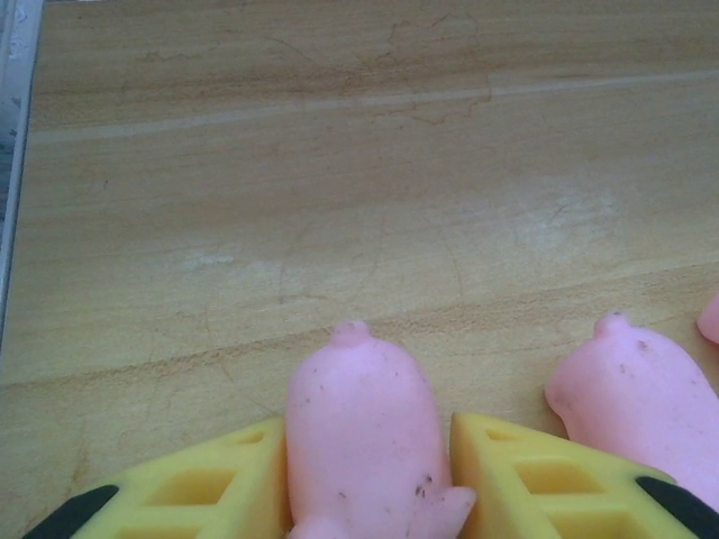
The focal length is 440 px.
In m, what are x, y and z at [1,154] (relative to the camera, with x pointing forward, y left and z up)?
(0.119, 0.099, 0.032)

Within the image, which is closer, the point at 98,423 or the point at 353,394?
the point at 353,394

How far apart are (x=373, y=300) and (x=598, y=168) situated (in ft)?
0.274

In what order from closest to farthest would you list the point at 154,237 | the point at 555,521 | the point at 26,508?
the point at 555,521
the point at 26,508
the point at 154,237

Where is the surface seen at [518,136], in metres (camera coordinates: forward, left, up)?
(0.138, -0.048, 0.042)

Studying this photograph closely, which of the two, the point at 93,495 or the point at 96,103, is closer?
the point at 93,495

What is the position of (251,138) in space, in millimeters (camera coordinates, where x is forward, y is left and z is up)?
(129, 33, 39)

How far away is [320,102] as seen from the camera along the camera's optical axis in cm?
13.6

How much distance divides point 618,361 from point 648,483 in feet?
0.103

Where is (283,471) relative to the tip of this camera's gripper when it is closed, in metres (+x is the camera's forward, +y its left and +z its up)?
(-0.016, 0.016, 0.000)

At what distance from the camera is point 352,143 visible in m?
0.131

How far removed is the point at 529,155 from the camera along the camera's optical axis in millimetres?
135

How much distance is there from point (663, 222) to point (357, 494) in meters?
0.119

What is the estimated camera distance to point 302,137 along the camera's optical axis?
0.428 ft

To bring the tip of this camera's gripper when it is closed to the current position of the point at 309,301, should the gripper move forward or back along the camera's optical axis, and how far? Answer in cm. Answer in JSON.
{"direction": "forward", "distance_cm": 1.8}

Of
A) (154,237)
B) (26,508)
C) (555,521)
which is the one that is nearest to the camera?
(555,521)

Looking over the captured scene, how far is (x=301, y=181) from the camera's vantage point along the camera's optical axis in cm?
12.5

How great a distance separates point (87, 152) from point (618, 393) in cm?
14.4

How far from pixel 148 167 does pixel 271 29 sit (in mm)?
64

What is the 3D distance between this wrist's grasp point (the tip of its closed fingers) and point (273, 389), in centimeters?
2.5

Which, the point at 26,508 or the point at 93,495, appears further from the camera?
the point at 26,508

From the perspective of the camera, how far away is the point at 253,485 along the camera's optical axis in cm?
6.3

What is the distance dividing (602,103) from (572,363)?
9.8 centimetres

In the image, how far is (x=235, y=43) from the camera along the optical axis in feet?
0.468

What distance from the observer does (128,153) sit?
0.123 m

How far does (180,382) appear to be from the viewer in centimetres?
10.1

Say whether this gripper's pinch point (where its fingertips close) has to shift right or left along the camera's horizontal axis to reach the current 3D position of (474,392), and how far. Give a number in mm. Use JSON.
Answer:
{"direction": "right", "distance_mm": 25}
